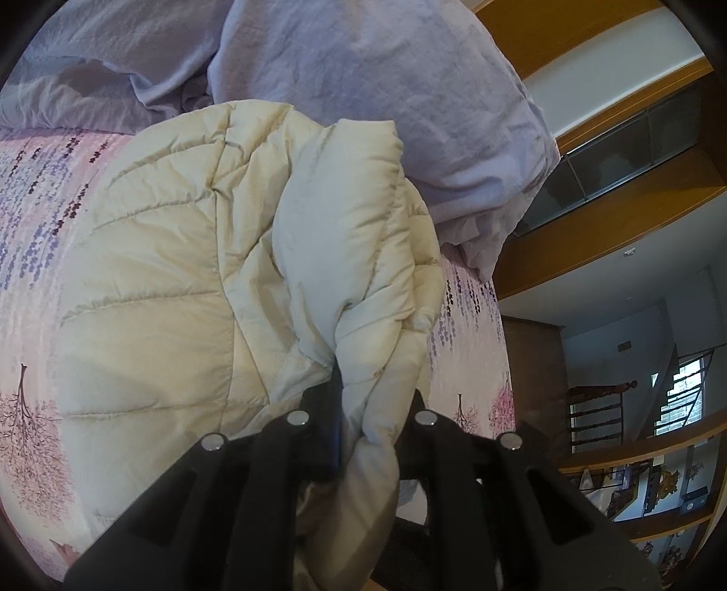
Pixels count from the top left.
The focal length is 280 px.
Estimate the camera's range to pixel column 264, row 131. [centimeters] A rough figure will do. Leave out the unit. 14
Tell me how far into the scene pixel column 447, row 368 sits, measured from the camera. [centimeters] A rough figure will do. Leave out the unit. 41
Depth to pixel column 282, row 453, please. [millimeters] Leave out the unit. 61
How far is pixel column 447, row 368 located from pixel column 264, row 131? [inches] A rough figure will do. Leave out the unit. 15
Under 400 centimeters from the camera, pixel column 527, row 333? Yes.
